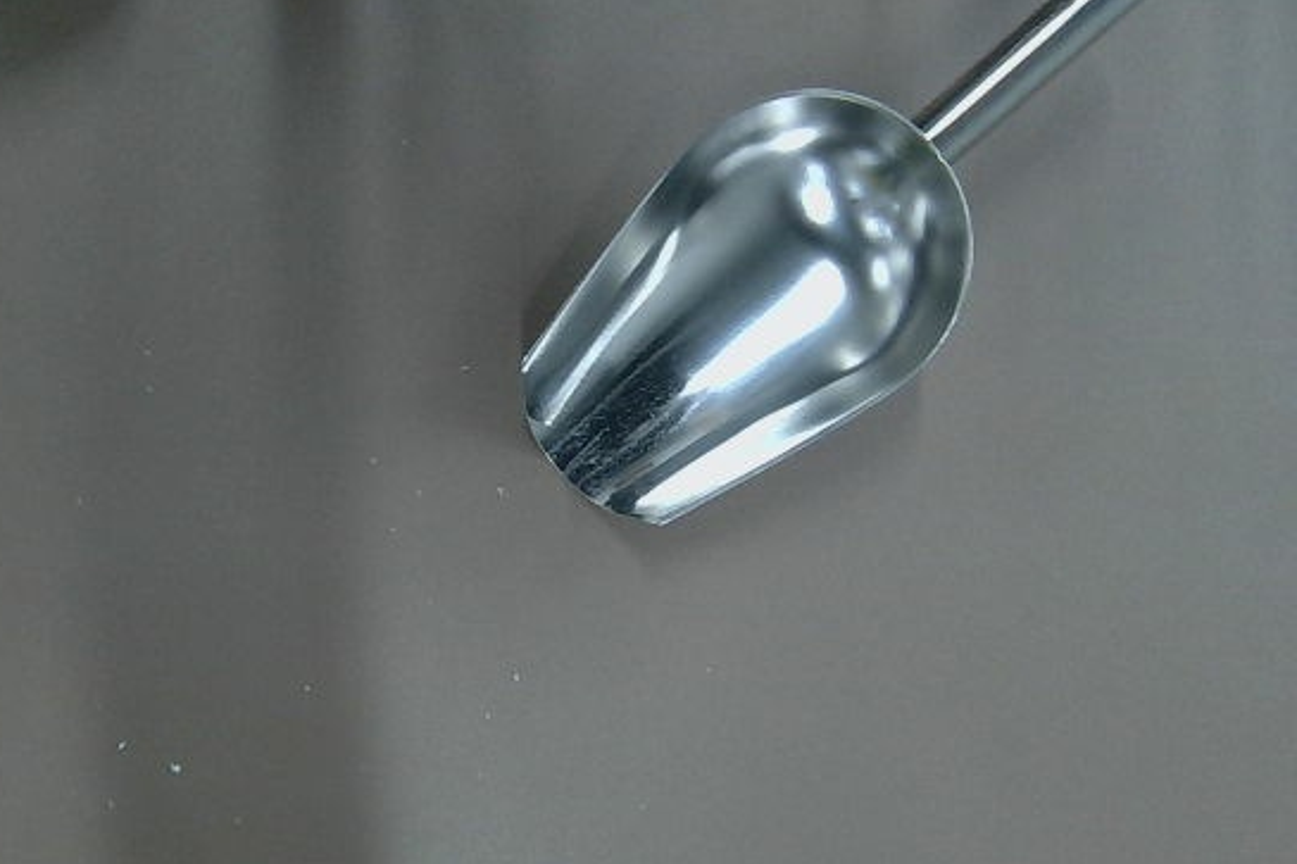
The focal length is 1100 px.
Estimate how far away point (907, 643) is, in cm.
37.5
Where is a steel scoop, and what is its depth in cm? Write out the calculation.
Pixel: (748, 308)
Edges: (761, 102), (965, 286)
Span in pixels = sqrt((965 - 761)**2 + (286 - 102)**2) = 275 px
Physical span ~ 8.3 cm
Distance from the camera = focal length * physical span / span in pixels = 1100 * 8.3 / 275 = 33.2 cm
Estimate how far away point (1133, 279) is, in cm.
37.4
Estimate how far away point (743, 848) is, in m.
0.375
